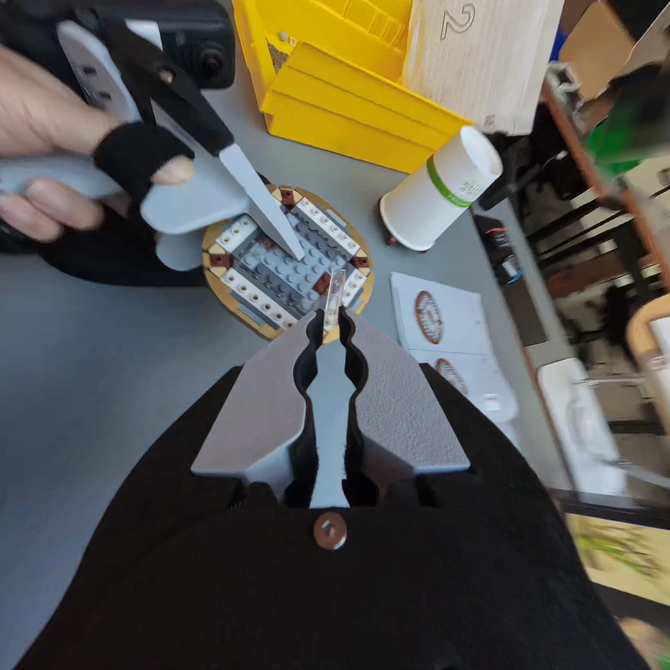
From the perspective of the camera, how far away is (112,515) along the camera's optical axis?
0.056m

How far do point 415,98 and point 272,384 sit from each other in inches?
14.62

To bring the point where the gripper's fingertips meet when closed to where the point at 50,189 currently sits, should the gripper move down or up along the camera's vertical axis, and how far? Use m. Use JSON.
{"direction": "up", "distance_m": 0.053}

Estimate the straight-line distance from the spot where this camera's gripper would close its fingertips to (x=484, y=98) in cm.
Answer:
39.6

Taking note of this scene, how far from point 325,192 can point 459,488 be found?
348 mm

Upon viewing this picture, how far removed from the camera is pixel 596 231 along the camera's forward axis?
90.86 inches

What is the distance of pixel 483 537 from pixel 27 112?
0.642ft

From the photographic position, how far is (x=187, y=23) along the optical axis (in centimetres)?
16.8

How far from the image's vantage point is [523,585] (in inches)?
1.72

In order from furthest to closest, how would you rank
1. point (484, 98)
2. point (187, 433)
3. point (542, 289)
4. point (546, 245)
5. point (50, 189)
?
point (546, 245)
point (542, 289)
point (484, 98)
point (50, 189)
point (187, 433)

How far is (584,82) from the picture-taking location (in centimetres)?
145.7

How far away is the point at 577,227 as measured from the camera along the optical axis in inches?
106.53

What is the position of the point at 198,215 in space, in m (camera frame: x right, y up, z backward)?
(-0.068, 0.060, -0.140)

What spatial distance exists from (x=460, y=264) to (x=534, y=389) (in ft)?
0.749

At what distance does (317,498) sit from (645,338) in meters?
0.443

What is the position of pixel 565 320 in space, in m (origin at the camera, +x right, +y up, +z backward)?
(1.642, 0.105, -2.000)

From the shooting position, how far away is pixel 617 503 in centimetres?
31.2

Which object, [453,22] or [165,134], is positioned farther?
[453,22]

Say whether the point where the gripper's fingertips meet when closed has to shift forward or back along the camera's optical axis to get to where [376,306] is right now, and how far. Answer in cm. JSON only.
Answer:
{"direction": "forward", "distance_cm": 17.1}

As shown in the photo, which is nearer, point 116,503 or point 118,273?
point 116,503

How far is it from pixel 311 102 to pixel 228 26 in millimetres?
127

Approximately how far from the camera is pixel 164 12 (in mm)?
162

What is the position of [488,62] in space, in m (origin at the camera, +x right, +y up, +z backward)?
(0.187, 0.332, -0.343)

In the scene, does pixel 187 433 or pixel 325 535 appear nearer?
pixel 325 535

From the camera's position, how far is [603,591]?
29.9 centimetres

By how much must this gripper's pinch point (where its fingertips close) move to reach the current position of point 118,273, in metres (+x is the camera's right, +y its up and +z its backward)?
(-0.148, 0.029, -0.041)

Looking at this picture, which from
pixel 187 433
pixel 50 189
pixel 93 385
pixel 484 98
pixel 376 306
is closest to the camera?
pixel 187 433
